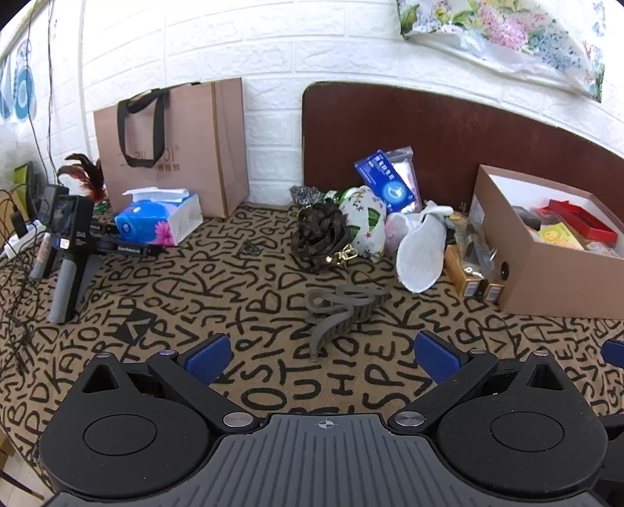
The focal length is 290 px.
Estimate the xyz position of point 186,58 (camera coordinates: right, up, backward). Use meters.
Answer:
(-0.289, 0.434, -0.449)

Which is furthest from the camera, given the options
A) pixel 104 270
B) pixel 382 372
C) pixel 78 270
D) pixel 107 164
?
pixel 107 164

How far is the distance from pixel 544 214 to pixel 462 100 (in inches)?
10.52

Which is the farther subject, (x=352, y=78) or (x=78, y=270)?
(x=352, y=78)

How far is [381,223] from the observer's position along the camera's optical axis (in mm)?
428

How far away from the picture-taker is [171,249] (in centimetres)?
43.7

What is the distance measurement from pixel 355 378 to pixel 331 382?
0.075 ft

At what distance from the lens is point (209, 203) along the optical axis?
1.647ft

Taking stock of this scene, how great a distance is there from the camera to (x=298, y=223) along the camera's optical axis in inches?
18.72

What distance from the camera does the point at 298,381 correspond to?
0.262 m

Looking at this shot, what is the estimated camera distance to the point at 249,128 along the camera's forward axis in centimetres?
53.3

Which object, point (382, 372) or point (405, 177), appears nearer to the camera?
point (382, 372)

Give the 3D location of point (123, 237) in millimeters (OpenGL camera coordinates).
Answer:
(-365, 49, -440)

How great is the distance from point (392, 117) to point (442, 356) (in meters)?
0.475

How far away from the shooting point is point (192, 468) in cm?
4.3

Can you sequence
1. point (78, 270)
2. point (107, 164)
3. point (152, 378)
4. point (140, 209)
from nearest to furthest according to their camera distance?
point (152, 378), point (78, 270), point (140, 209), point (107, 164)

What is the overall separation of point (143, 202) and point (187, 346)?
30.2cm

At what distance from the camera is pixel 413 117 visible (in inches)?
17.97

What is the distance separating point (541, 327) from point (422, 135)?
0.377m

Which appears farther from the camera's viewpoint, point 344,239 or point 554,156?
point 554,156

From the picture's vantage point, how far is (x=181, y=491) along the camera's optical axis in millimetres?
36

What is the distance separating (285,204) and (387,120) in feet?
0.907

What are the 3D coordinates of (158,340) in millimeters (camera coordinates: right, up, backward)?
(-190, -87, -289)
